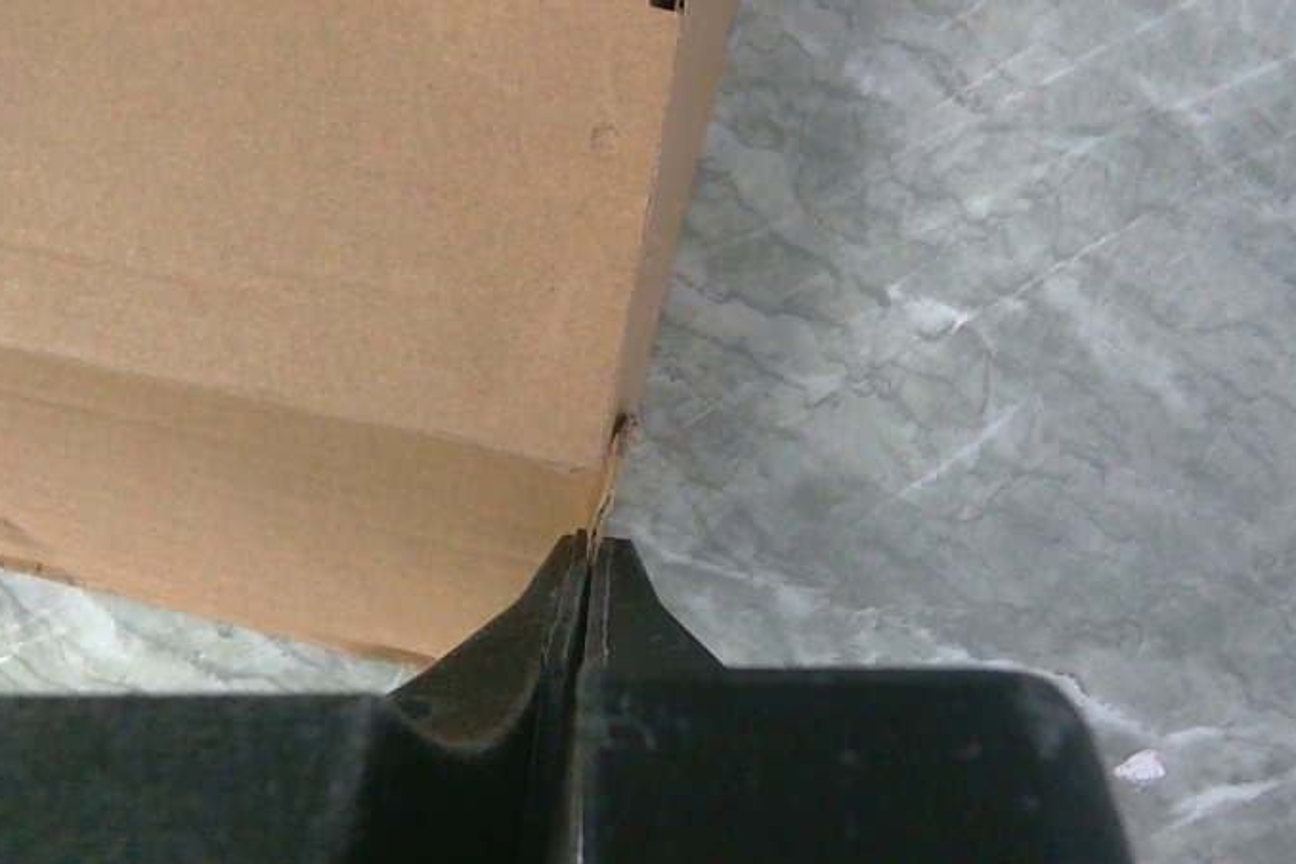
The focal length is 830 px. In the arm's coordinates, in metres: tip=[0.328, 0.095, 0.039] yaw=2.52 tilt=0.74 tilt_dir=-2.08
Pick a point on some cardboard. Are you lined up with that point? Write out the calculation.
Cardboard: pixel (241, 247)
Going straight down, the gripper lands at: (620, 521)
Offset right in the image ≈ -0.044 m
Offset up in the image ≈ 0.052 m
Image right, in the arm's axes = (cos(yaw), sin(yaw)) = (cos(2.52), sin(2.52)) = (-0.813, 0.582)
Image up, in the arm's axes = (-sin(yaw), cos(yaw)) = (-0.582, -0.813)
Move = offset right × image right + offset up × image up = -0.044 × (-0.813, 0.582) + 0.052 × (-0.582, -0.813) = (0.006, -0.068) m
Target = tip + move = (0.328, 0.095) + (0.006, -0.068) = (0.334, 0.027) m
Distance to move = √(0.006² + (-0.068)²) = 0.068 m
Lined up (within 0.02 m)? 0.068 ≥ 0.02, so no
